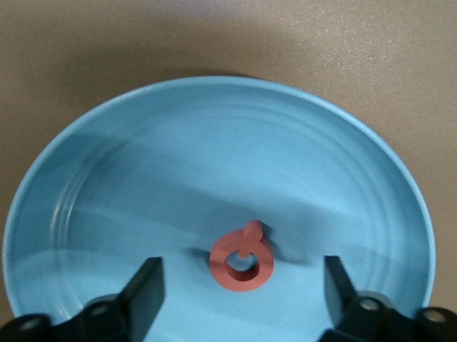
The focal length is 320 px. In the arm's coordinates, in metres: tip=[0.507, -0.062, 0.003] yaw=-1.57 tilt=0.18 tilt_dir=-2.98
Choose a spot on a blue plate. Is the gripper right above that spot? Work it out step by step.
Blue plate: pixel (166, 168)
Where the gripper would land: (244, 263)
Gap right in the picture: about -0.035 m
Gap up in the picture: about 0.053 m
Picture right, in the arm's axes = (cos(yaw), sin(yaw)) = (cos(-1.57), sin(-1.57)) = (0.001, -1.000)
Picture up, in the arm's axes = (-sin(yaw), cos(yaw)) = (1.000, 0.001)
Move = gap right * picture right + gap up * picture up = -0.035 * (0.001, -1.000) + 0.053 * (1.000, 0.001) = (0.053, 0.035) m
Target = tip + move = (0.507, -0.062) + (0.053, 0.035) = (0.560, -0.027) m
Distance to move = sqrt(0.053^2 + 0.035^2) = 0.064 m
Lined up (within 0.02 m)? 0.064 >= 0.02, so no
